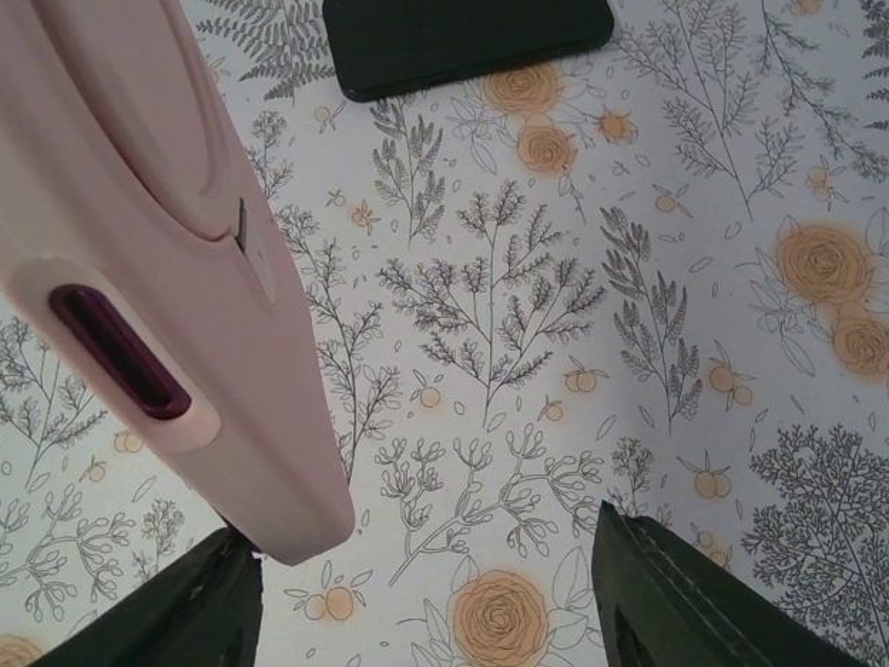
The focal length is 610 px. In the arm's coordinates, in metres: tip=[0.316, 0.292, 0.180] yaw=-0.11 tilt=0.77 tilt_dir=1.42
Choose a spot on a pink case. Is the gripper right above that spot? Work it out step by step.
Pink case: at (32, 104)
Where the gripper would land: (430, 550)
Gap right in the picture ≈ -0.035 m
Gap up in the picture ≈ 0.035 m
Picture right, in the arm's axes = (cos(yaw), sin(yaw)) = (cos(-0.11), sin(-0.11)) = (0.994, -0.110)
Picture up, in the arm's axes = (-sin(yaw), cos(yaw)) = (0.110, 0.994)
Move = gap right × picture right + gap up × picture up = -0.035 × (0.994, -0.110) + 0.035 × (0.110, 0.994) = (-0.031, 0.039) m
Goal = tip + move = (0.316, 0.292) + (-0.031, 0.039) = (0.285, 0.331) m
Distance to move = √((-0.031)² + 0.039²) = 0.050 m
Lined up (within 0.02 m)? 0.050 ≥ 0.02, so no
